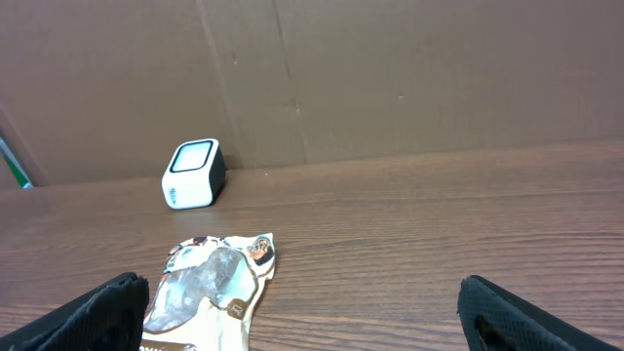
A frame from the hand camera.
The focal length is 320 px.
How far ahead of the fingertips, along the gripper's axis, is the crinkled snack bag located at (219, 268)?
approximately 208 mm

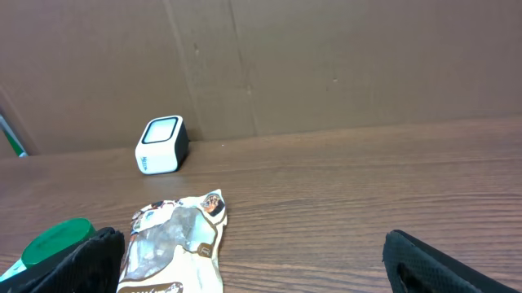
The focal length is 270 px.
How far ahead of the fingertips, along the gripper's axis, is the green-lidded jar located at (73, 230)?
approximately 154 mm

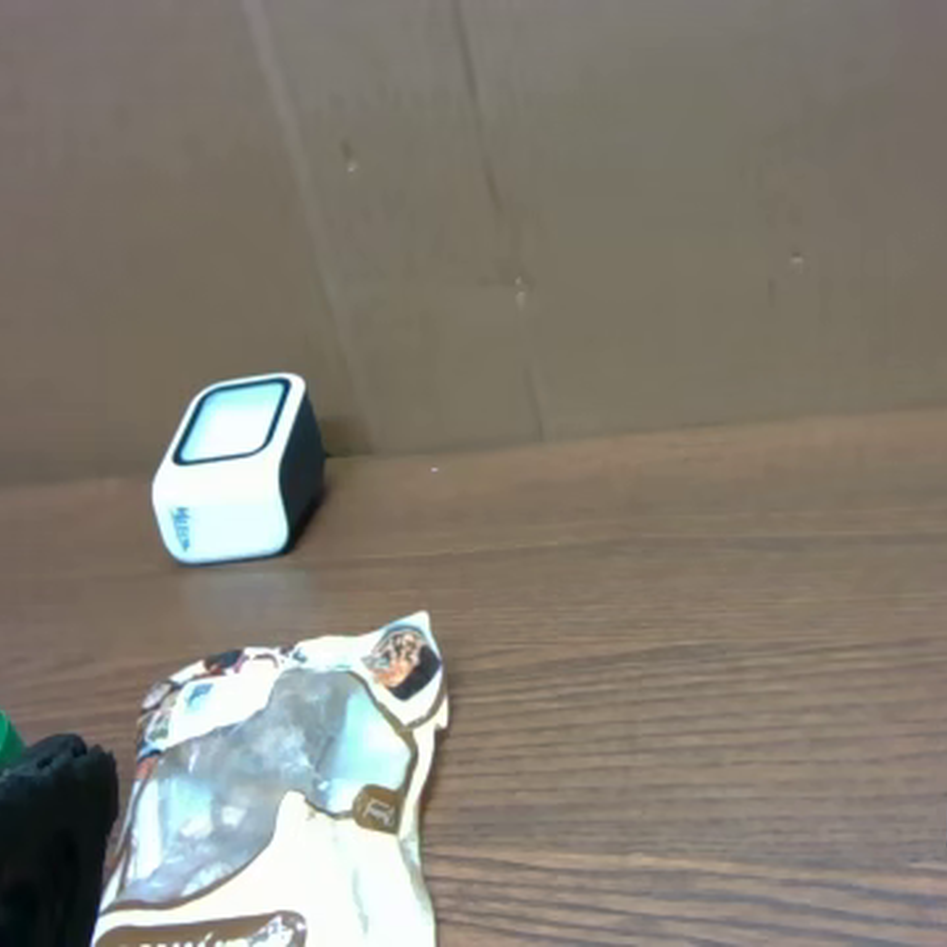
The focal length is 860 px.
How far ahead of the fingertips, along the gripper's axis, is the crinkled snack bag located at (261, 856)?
approximately 143 mm

